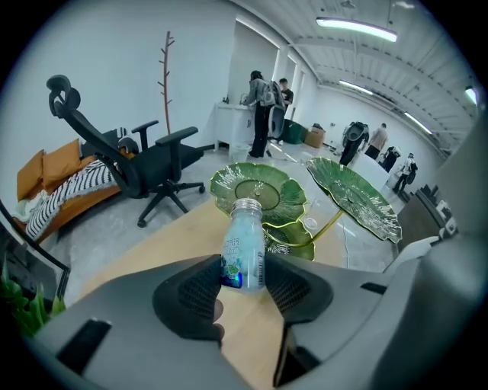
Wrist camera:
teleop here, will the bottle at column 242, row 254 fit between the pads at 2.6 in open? Yes
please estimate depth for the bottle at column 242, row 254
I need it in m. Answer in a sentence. The estimated depth of the bottle at column 242, row 254 from the camera is 0.089 m.
